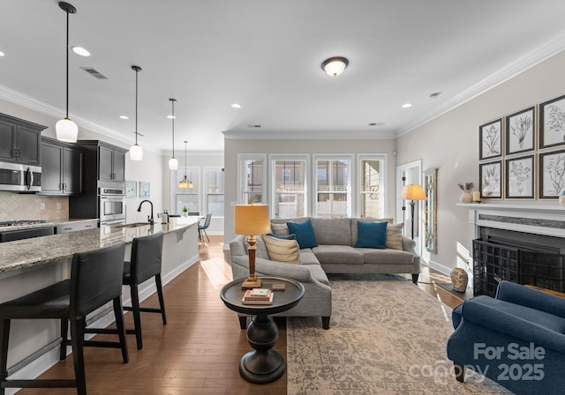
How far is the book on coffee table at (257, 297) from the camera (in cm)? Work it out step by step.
Edges: (242, 296), (273, 296)
Actual size ≈ 21.9 cm
Size in pixels = 273 − 242 = 31 px
Focal length ≈ 250 px
Depth = focal length × actual size / size in pixels = 250 × 21.9 / 31 = 176.6 cm
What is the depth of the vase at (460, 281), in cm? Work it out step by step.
Edges: (459, 267), (459, 292)
Actual size ≈ 33.6 cm
Size in pixels = 292 − 267 = 25 px
Depth = focal length × actual size / size in pixels = 250 × 33.6 / 25 = 336.0 cm
